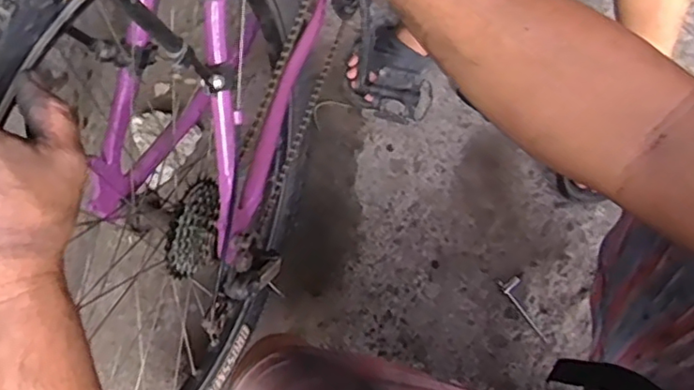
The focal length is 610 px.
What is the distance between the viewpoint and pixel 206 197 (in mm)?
624

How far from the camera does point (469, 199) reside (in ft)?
3.393

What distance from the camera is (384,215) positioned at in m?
1.015

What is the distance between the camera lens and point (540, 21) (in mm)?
405

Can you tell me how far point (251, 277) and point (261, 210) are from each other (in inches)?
10.63

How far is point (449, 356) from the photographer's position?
0.917 metres

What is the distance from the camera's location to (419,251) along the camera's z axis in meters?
0.989

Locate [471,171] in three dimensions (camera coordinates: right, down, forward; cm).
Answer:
(21.4, -4.1, 105.3)

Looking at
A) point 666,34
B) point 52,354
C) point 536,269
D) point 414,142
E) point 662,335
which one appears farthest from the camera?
point 414,142

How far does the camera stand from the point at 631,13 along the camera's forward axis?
88.5 centimetres

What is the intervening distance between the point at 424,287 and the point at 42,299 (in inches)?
27.99

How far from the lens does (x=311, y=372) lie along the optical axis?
62.2 cm

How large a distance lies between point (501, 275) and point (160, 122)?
61.1 cm

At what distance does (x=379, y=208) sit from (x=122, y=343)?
1.492ft

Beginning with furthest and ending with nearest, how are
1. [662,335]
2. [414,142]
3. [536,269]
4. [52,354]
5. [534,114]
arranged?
[414,142] > [536,269] > [662,335] > [534,114] > [52,354]

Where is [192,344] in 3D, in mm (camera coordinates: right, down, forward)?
(-208, 202, 825)

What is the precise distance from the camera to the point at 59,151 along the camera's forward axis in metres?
0.337

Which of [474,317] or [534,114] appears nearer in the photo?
[534,114]

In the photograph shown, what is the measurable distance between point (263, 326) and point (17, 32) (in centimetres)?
63.0

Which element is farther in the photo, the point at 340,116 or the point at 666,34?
the point at 340,116

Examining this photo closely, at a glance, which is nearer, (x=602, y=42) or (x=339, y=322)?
(x=602, y=42)

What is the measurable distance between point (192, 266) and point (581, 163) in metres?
0.389

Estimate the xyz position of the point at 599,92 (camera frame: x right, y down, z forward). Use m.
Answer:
(0.163, -0.066, 0.394)
